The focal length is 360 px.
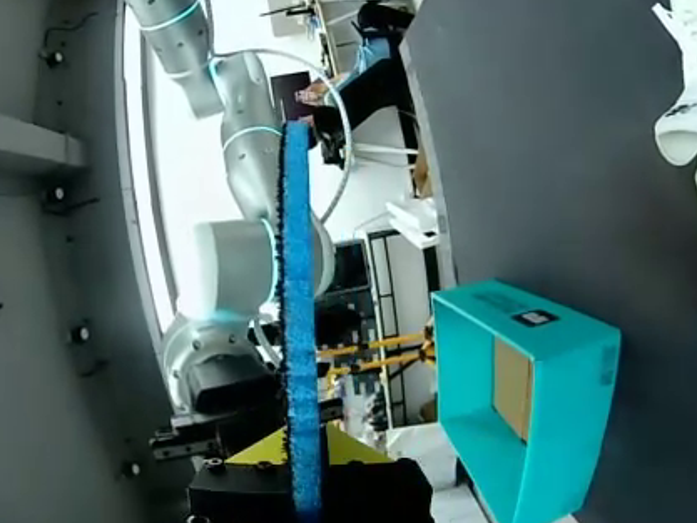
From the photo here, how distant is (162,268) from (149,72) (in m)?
2.040

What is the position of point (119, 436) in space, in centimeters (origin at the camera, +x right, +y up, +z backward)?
(-220.5, -168.6, -259.1)

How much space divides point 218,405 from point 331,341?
2.179m

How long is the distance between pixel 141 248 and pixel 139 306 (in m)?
0.543

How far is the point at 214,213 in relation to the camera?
9.887ft

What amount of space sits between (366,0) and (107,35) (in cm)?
254.0

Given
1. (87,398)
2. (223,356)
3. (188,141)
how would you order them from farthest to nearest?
(188,141)
(87,398)
(223,356)

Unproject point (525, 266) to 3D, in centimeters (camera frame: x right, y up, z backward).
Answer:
(30.3, -0.3, -55.0)

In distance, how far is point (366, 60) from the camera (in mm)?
1876

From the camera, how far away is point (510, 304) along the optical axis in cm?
50.2

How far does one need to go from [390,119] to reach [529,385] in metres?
2.852

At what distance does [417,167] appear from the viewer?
2847mm

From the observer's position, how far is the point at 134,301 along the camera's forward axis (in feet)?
8.872

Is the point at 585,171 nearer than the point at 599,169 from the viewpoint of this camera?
No

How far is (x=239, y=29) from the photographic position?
2.792 metres

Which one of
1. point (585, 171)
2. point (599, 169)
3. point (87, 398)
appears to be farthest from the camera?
point (87, 398)

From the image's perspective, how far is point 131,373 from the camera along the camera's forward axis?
2.718 meters

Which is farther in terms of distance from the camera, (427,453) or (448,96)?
(427,453)

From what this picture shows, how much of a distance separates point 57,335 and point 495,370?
3.048m

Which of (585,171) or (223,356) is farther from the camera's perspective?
(585,171)

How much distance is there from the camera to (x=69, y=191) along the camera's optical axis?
2.466 m

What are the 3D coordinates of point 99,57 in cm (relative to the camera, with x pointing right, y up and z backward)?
(-235.2, 211.5, -240.7)

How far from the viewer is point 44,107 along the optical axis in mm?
2089
